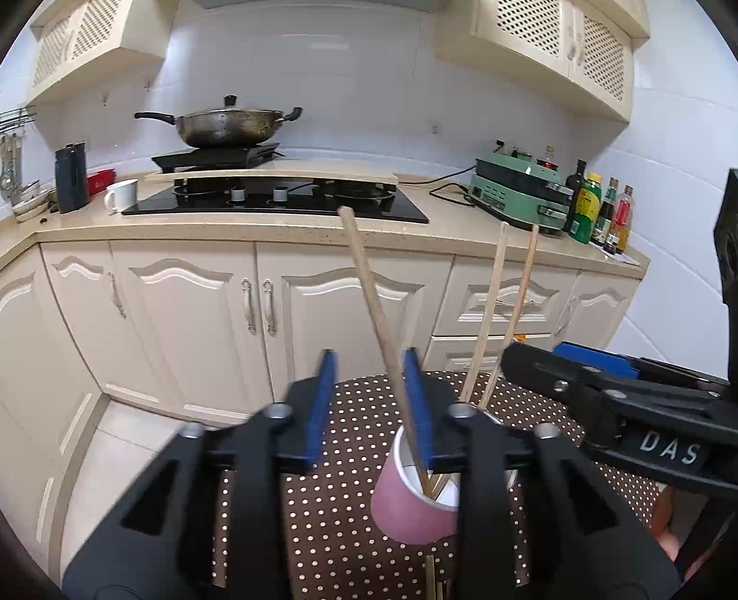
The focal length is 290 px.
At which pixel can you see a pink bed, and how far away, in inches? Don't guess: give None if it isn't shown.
None
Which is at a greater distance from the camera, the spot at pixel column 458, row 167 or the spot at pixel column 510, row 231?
The farther one is the spot at pixel column 458, row 167.
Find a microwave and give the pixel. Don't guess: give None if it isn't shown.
None
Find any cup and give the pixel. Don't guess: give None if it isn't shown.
column 410, row 505
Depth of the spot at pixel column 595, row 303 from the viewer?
27.2 in or so.
